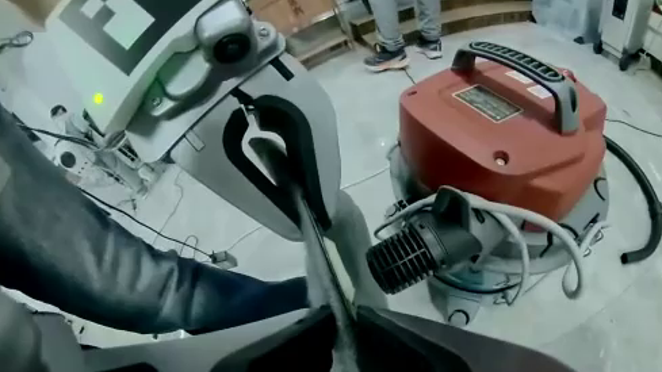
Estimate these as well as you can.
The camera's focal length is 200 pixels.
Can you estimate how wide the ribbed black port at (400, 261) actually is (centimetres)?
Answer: 5.0 cm
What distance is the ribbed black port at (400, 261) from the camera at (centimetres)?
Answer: 16.0 cm
